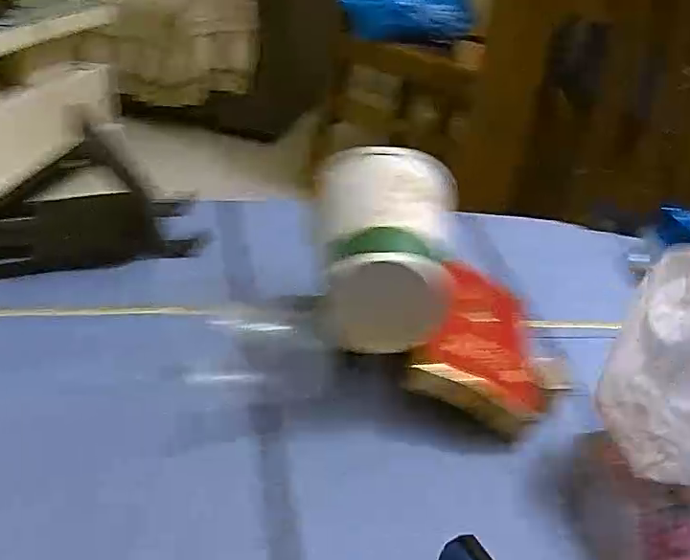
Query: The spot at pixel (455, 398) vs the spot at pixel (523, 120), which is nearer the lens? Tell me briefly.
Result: The closer one is the spot at pixel (455, 398).
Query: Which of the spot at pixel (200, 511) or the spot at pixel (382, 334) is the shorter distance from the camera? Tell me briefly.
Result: The spot at pixel (200, 511), it seems.
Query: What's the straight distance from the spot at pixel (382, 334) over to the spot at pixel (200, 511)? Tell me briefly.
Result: My estimate is 10.1 cm.
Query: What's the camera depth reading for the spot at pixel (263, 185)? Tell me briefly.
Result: It's about 144.5 cm away.
